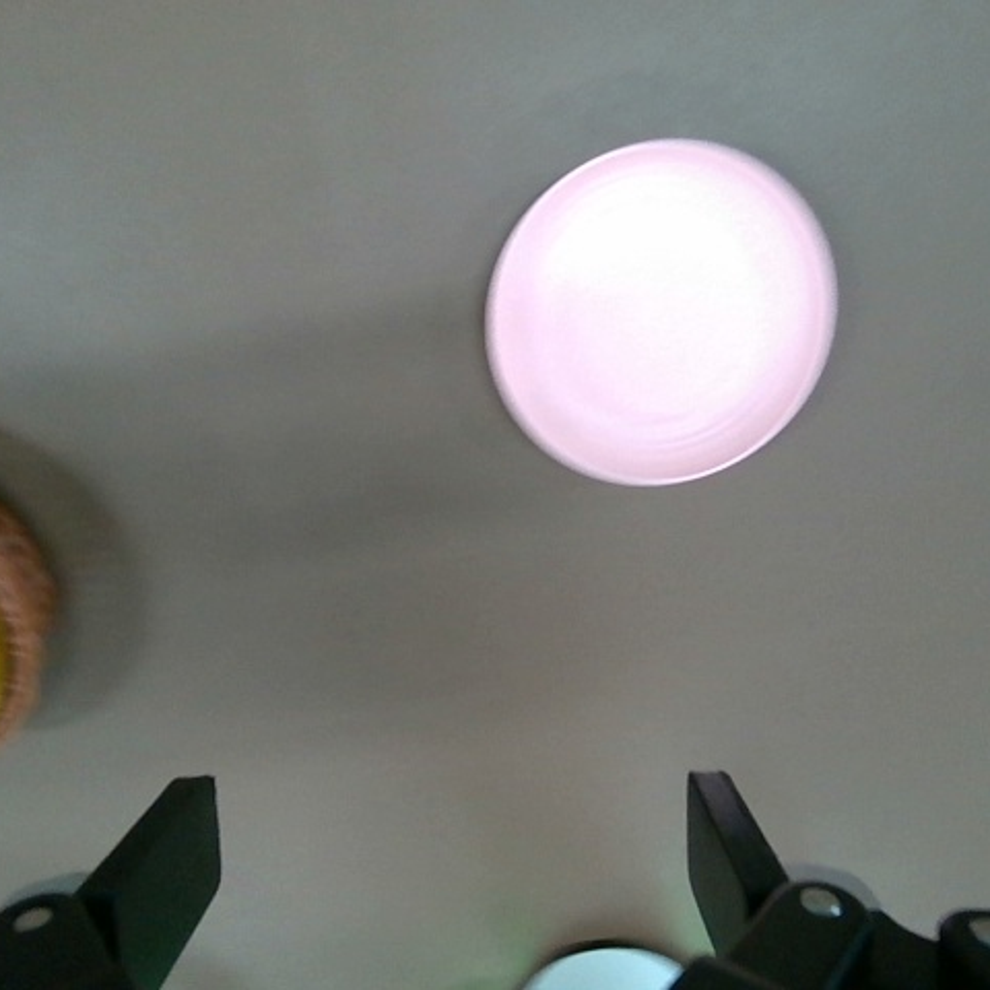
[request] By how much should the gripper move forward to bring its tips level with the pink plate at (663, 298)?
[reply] 0.331 m
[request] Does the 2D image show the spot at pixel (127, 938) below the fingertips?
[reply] yes
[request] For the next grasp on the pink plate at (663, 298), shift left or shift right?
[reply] right
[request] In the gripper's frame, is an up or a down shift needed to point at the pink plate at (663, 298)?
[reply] up
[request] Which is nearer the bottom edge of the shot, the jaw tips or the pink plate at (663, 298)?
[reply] the jaw tips
